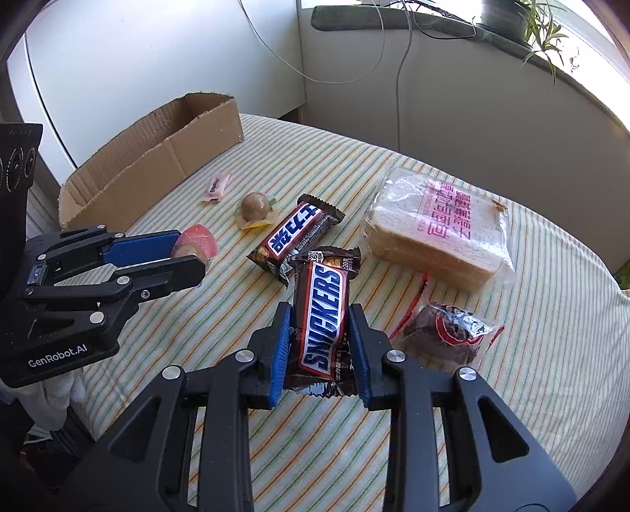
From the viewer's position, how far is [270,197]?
0.217m

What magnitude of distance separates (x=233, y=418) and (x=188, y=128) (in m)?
0.265

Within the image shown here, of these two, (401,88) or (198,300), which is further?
(401,88)

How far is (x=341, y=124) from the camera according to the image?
0.637m

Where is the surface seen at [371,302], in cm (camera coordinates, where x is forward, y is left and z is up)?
(15.9, -3.8, -3.7)

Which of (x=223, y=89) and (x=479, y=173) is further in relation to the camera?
(x=479, y=173)

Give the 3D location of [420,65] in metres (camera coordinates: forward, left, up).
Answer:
(0.385, -0.230, 0.402)

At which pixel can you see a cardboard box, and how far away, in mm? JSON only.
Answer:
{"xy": [157, 157], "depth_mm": 201}

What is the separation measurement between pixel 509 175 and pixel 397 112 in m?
0.321

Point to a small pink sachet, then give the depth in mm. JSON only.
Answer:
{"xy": [215, 186], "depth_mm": 232}

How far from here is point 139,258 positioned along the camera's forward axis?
0.427 ft

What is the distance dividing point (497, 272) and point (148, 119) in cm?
48.0

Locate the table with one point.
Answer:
(512,394)

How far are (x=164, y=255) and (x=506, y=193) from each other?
0.680 metres

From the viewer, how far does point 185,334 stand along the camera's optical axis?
0.147 metres

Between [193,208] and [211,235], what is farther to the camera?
[193,208]

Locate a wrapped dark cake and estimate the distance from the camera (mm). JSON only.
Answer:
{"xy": [449, 331], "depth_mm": 112}

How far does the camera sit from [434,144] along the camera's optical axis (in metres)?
0.507

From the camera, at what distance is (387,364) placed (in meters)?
0.074

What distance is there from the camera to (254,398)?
0.210 feet

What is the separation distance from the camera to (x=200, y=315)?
0.515ft
